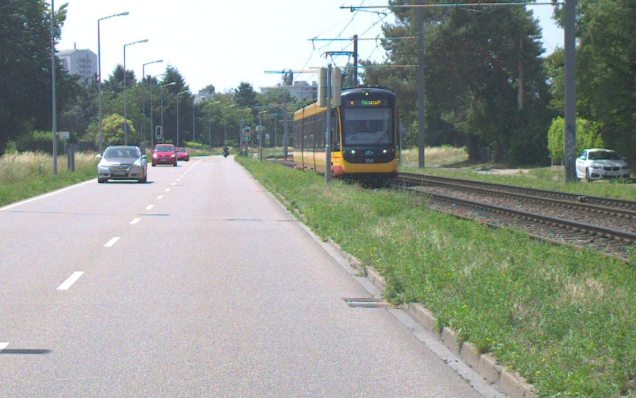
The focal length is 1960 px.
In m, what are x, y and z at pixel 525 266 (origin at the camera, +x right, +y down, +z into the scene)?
(2.01, 0.65, 19.14)

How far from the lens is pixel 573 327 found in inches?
533

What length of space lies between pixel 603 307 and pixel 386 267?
8.88 meters

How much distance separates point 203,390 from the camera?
12468 millimetres

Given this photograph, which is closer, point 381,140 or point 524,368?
point 524,368

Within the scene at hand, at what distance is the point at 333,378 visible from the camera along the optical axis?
13.2 meters

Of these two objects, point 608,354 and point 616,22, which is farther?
point 616,22

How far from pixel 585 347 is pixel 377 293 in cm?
902

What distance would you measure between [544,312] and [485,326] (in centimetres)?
53

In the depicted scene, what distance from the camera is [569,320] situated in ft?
44.2

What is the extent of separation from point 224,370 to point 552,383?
9.04 feet

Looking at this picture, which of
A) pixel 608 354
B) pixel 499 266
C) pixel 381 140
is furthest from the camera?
pixel 381 140

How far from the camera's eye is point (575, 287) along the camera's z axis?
1651 centimetres

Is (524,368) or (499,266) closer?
(524,368)

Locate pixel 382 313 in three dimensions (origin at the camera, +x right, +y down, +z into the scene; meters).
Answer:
(0.61, 1.07, 18.46)

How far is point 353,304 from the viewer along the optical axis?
762 inches

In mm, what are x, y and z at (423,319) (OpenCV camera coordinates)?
(949, 1076, 17753)

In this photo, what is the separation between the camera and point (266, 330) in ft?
54.9

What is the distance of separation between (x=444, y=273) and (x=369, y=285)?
2.72 metres

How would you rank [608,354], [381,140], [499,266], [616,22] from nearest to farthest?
[608,354], [499,266], [381,140], [616,22]

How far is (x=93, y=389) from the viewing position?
1256 cm

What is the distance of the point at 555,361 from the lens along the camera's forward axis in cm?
1243

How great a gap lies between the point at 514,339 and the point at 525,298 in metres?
1.23
